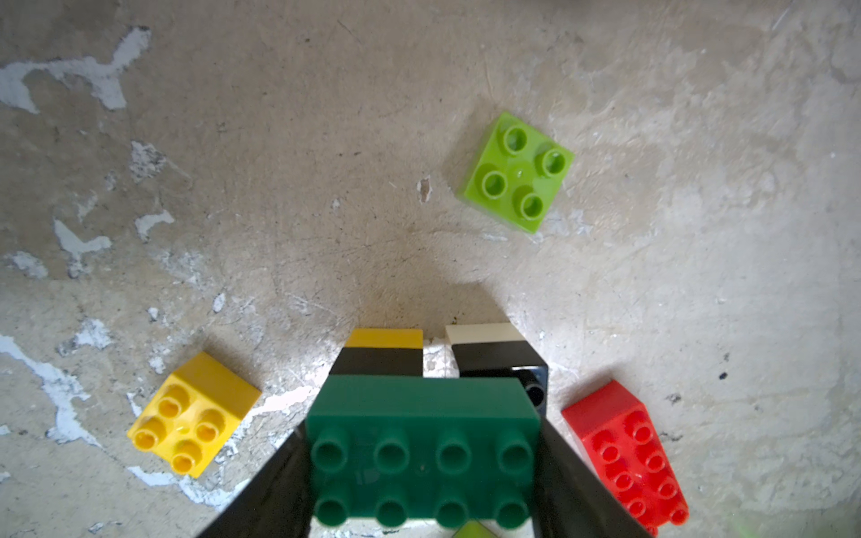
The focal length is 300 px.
Prompt: Moving the yellow brick at (195, 411) only sideways to close the gap with the green brick at (423, 447), does it go right or left?
Response: Right.

Prompt: Suppose a sound pulse were emitted from the camera. Which would it hit later, the green brick at (423, 447) or the yellow brick at (195, 411)?
Response: The yellow brick.

Prompt: If the photo were rotated a quarter turn clockwise, would the yellow brick at (195, 411) end up nearer the top or bottom?
Response: Top.

Prompt: Pulled directly away from the camera, would the green brick at (423, 447) lead the way ahead of the yellow brick at (195, 411)?
Response: No.

